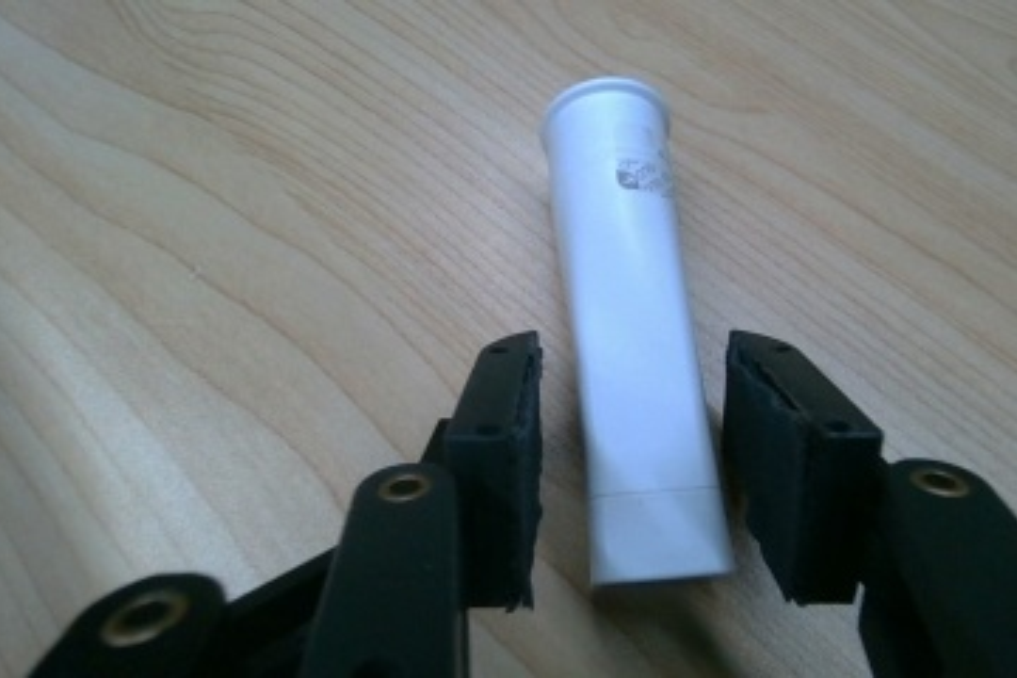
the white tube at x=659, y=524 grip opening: 2 centimeters
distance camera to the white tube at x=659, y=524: 8 centimeters
